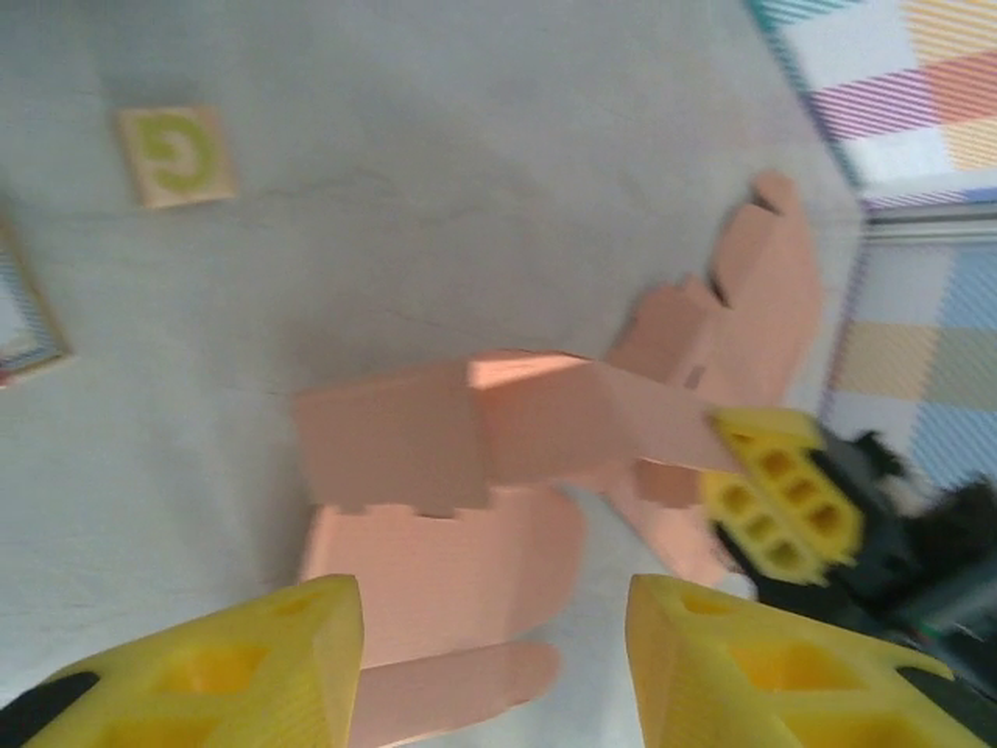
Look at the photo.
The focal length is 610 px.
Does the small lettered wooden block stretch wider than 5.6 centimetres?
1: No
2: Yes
1
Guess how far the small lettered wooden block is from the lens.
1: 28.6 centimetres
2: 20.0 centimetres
2
